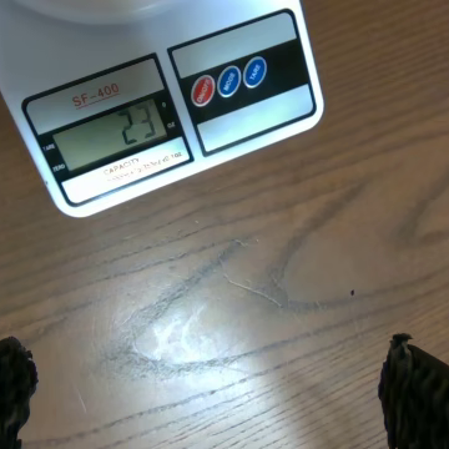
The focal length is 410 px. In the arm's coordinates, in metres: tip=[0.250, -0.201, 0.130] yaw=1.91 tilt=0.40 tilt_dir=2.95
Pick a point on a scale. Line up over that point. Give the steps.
Scale: at (146, 97)
Where the gripper would land: (157, 257)
Offset right in the image ≈ -0.008 m
Offset up in the image ≈ 0.083 m
Image right, in the arm's axes = (cos(yaw), sin(yaw)) = (cos(1.91), sin(1.91)) = (-0.333, 0.943)
Image up, in the arm's axes = (-sin(yaw), cos(yaw)) = (-0.943, -0.333)
Move = offset right × image right + offset up × image up = -0.008 × (-0.333, 0.943) + 0.083 × (-0.943, -0.333) = (-0.076, -0.035) m
Goal = tip + move = (0.250, -0.201) + (-0.076, -0.035) = (0.174, -0.236) m
Length of the move = √((-0.076)² + (-0.035)²) = 0.084 m
Lined up to begin with (within 0.02 m)? 0.084 ≥ 0.02, so no
